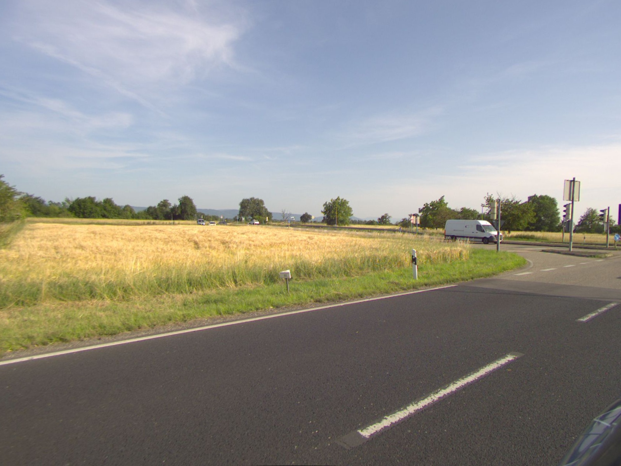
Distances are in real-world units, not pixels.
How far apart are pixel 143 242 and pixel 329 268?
11.6 m

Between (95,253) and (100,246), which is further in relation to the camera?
(100,246)

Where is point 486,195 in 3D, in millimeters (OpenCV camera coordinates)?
(34319, -7030, 76737)

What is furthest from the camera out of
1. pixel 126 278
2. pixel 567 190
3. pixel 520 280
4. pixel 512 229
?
pixel 512 229

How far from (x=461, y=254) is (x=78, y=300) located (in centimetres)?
1778

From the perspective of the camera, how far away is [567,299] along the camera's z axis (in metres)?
8.93

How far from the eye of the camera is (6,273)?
8.97 meters

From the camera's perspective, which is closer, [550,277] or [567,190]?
[550,277]

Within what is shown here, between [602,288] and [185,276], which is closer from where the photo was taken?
[185,276]

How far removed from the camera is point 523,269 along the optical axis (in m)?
16.1

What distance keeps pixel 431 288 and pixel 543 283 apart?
12.4 ft

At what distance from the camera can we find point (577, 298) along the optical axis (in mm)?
9184

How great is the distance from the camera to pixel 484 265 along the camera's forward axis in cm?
1605

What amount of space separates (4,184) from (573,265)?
4208 centimetres

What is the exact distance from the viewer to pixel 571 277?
13297 millimetres

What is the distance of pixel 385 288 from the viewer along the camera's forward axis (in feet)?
31.9

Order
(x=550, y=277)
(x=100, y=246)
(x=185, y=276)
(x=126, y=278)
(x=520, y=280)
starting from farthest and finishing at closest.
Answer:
(x=100, y=246)
(x=550, y=277)
(x=520, y=280)
(x=185, y=276)
(x=126, y=278)

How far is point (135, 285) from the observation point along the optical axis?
8.78 m

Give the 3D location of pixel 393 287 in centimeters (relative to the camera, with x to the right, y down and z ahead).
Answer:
(211, 134, 991)

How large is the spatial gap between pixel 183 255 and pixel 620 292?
47.7ft

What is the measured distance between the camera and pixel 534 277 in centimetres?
1311

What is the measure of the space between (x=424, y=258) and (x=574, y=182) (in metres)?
19.1

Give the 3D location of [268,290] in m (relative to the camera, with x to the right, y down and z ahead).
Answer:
(-1.00, 1.32, 9.24)
